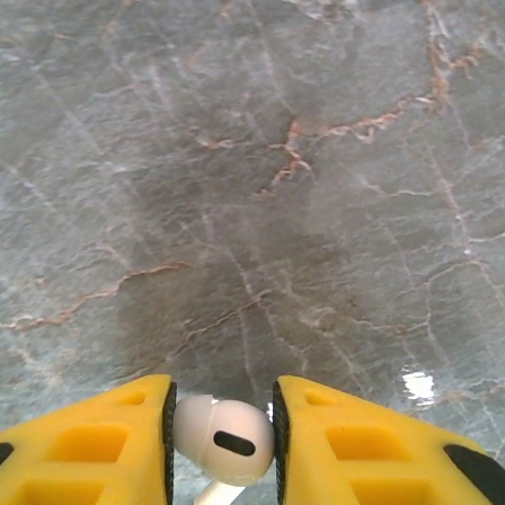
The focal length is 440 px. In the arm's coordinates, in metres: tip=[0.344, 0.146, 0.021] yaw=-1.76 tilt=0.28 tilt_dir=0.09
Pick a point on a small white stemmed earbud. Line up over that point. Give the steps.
Small white stemmed earbud: at (226, 436)
Where the gripper would land: (228, 396)
Gap right in the image ≈ 0.001 m
Gap up in the image ≈ -0.003 m
Image right, in the arm's axes = (cos(yaw), sin(yaw)) = (cos(-1.76), sin(-1.76)) = (-0.188, -0.982)
Image up, in the arm's axes = (-sin(yaw), cos(yaw)) = (0.982, -0.188)
Move = gap right · image right + gap up · image up = 0.001 · (-0.188, -0.982) + (-0.003) · (0.982, -0.188) = (-0.003, 0.000) m
Goal = tip + move = (0.344, 0.146) + (-0.003, 0.000) = (0.341, 0.146) m
Distance to move = √((-0.003)² + 0.000²) = 0.003 m
Lined up before moving (within 0.02 m)? 0.003 < 0.02, so yes
